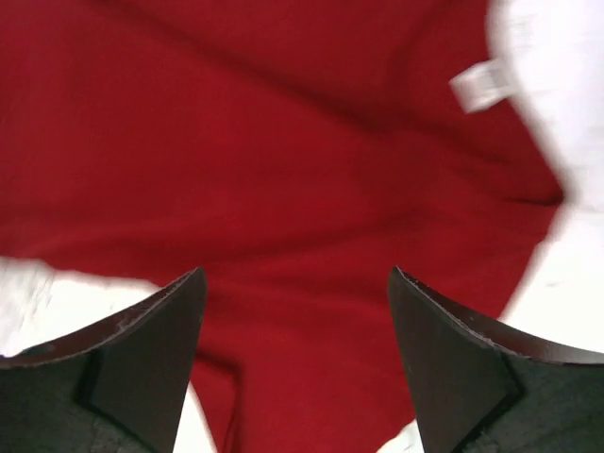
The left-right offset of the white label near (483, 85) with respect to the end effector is 5 inches to the right.
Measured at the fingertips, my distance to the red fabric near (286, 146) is 6 inches.
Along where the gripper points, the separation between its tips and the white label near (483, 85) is 6 inches.
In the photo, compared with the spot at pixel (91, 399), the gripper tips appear higher.
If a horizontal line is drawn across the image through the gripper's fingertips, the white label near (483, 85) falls above it.
